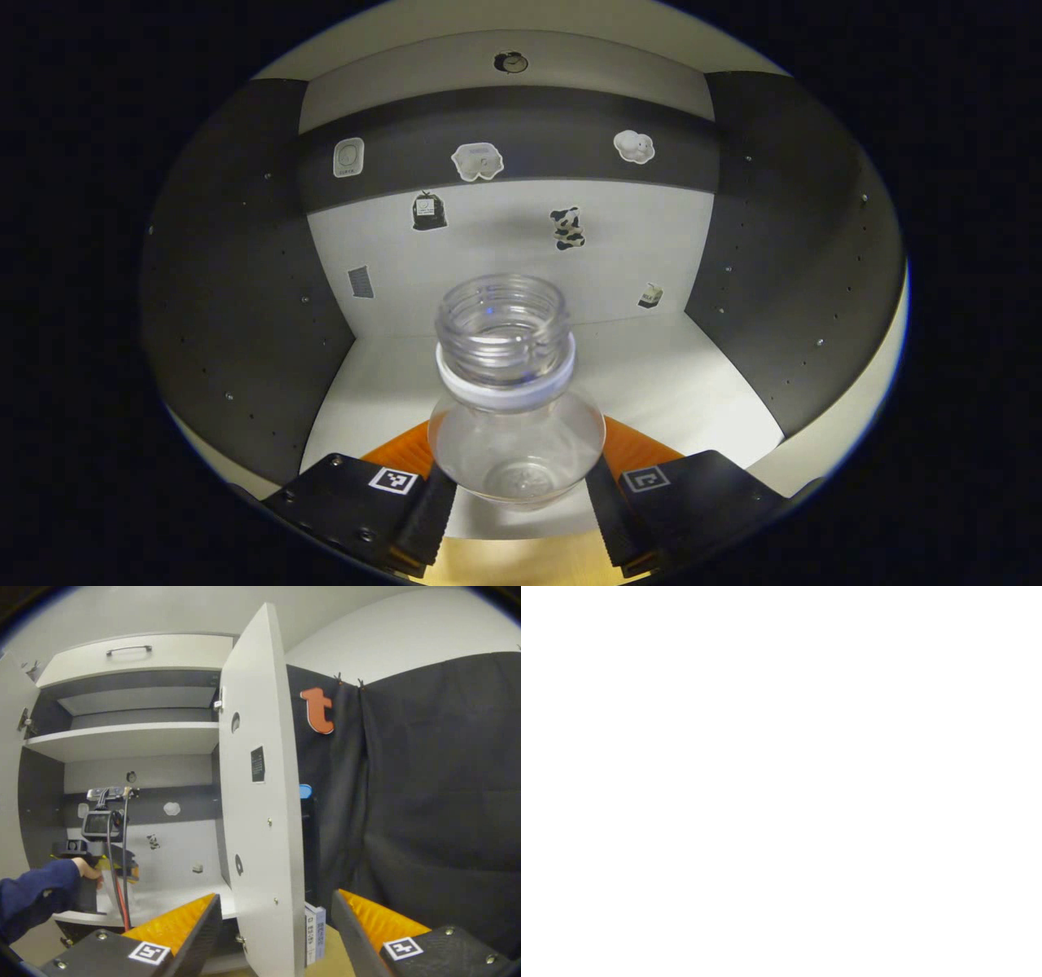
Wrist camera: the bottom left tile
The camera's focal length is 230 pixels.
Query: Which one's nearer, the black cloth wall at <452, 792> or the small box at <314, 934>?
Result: The small box
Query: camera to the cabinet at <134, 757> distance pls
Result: Approximately 0.588 m
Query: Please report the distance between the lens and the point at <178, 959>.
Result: Approximately 0.060 m
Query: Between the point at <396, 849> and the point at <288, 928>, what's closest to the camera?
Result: The point at <288, 928>
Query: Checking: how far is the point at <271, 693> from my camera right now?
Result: Approximately 0.212 m
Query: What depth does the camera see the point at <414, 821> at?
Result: Approximately 0.787 m
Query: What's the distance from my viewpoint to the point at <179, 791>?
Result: Approximately 0.643 m
